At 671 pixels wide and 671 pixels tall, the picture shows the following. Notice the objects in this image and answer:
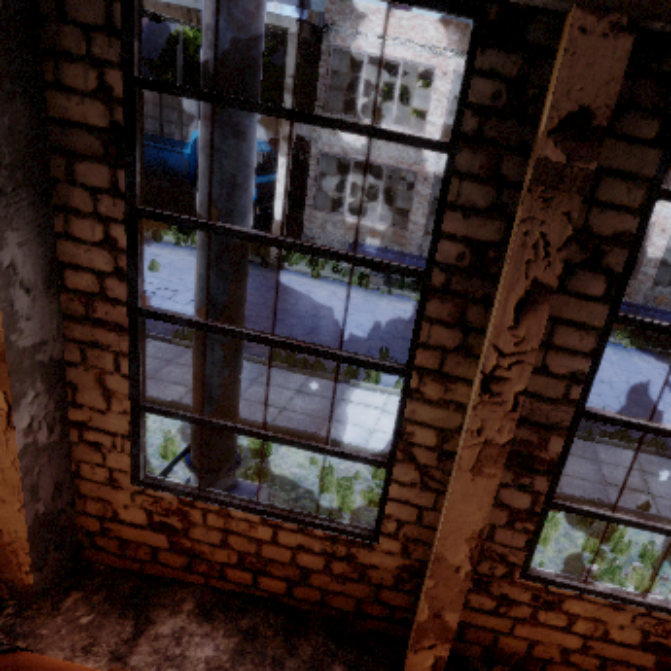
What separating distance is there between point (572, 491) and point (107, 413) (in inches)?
348

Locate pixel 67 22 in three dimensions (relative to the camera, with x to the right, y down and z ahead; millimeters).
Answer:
(-2139, -2495, 5913)

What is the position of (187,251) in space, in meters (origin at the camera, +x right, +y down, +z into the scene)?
(-5.24, -2.84, 24.53)

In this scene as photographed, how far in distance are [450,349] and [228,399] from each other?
324 centimetres

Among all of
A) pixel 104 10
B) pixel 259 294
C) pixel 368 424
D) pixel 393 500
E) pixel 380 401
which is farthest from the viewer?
pixel 259 294

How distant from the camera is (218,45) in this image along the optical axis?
6624mm

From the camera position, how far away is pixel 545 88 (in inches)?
199

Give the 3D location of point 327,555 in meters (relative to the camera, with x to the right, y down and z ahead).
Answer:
(-0.07, 2.54, 6.91)

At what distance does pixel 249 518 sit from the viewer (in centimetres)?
702

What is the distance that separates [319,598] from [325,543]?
0.81 metres

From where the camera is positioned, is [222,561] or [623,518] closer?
[623,518]

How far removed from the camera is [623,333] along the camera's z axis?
2212cm

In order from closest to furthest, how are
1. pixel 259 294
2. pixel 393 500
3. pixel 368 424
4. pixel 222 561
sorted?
1. pixel 393 500
2. pixel 222 561
3. pixel 368 424
4. pixel 259 294

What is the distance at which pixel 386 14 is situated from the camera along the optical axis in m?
23.3

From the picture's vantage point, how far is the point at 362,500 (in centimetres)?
1057

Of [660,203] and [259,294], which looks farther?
[660,203]

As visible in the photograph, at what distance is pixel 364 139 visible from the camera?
2466cm

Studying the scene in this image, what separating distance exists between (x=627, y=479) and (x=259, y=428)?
30.3 ft

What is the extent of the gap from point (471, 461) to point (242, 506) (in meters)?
2.98

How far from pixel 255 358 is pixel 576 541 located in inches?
345

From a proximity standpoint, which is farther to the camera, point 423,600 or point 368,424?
point 368,424

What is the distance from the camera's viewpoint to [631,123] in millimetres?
4934

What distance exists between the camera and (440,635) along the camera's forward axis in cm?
589
